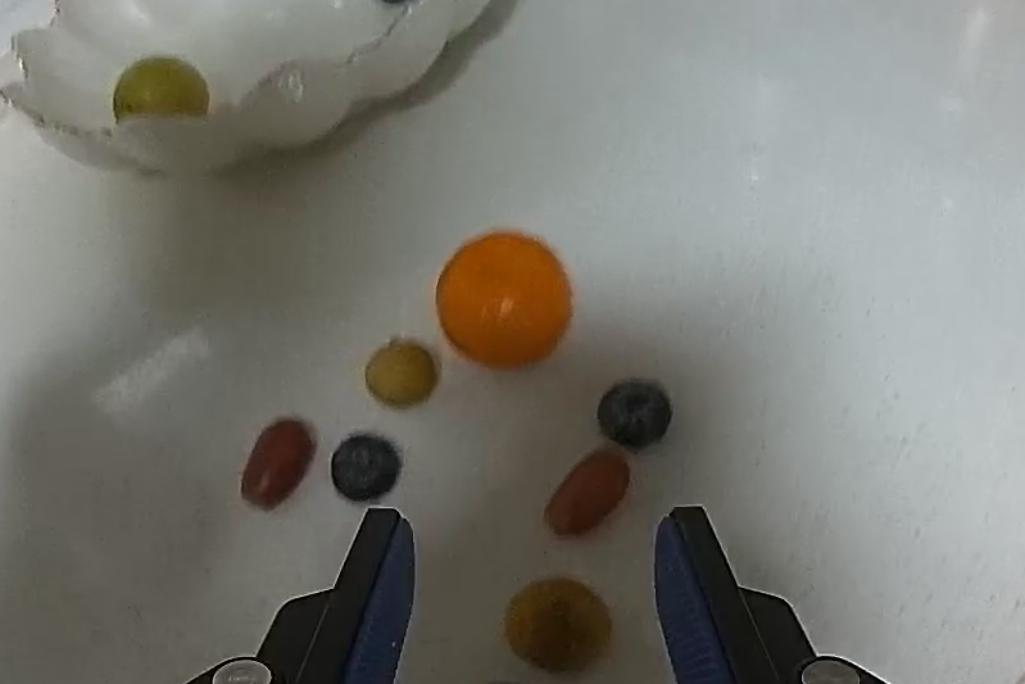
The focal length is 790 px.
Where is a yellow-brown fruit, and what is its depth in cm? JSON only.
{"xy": [557, 621], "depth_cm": 19.1}
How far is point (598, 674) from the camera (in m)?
0.202
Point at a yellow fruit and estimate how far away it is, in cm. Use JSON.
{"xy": [400, 371], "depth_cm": 25.3}
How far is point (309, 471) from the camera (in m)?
0.254
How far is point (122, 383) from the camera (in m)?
0.288
